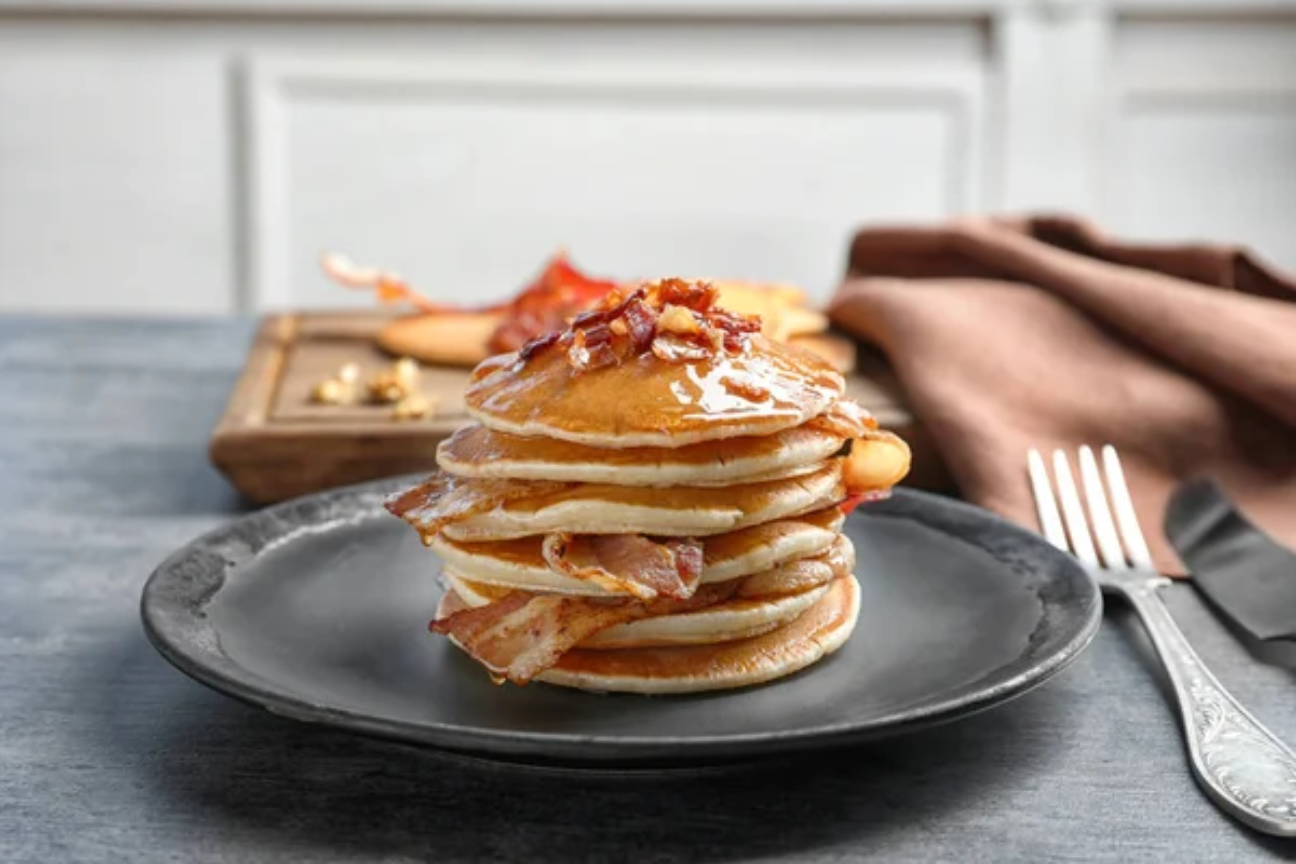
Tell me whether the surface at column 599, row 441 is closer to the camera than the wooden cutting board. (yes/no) yes
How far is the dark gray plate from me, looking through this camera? 71.3 centimetres or so.
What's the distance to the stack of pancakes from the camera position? Roughly 70.0 centimetres from the viewpoint.
